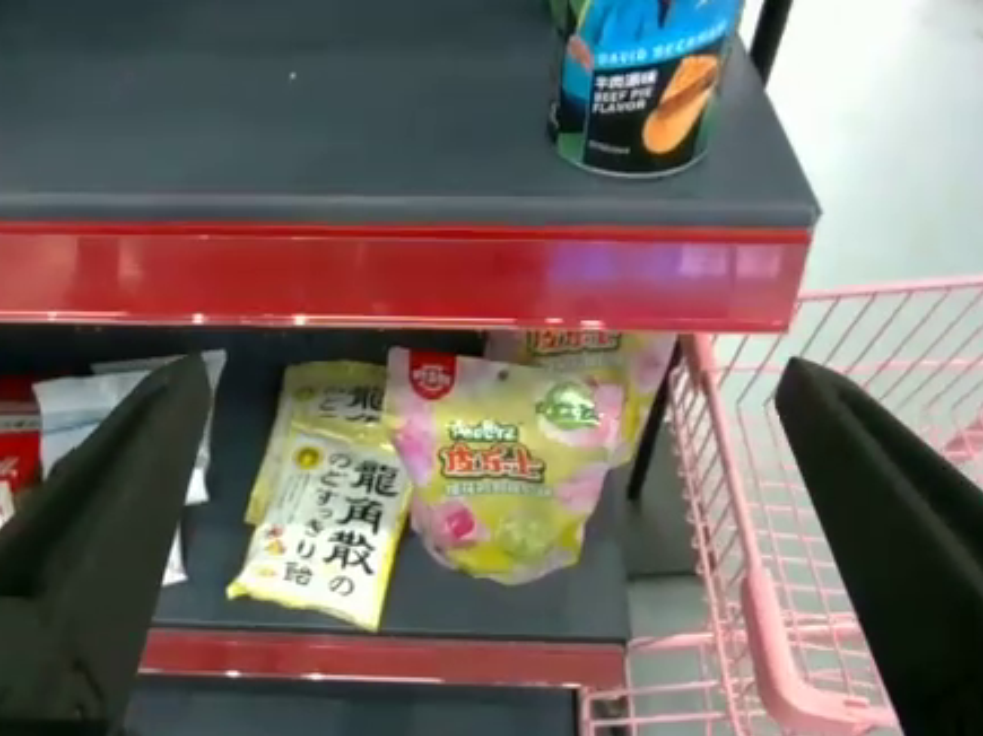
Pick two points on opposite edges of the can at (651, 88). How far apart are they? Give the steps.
Actual span: about 5.7 cm
Opposite edges: (557, 88), (717, 88)
Span in the image = 717 - 557 = 160 px
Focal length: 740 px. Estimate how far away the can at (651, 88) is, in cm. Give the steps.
Distance = focal length * actual span / span in the image = 740 * 5.7 / 160 = 26.4 cm
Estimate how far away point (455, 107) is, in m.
0.324
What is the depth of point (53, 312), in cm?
29.6
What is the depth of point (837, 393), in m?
0.114
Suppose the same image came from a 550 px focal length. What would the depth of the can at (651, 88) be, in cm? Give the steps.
Distance = focal length * actual span / span in the image = 550 * 5.7 / 160 = 19.6 cm
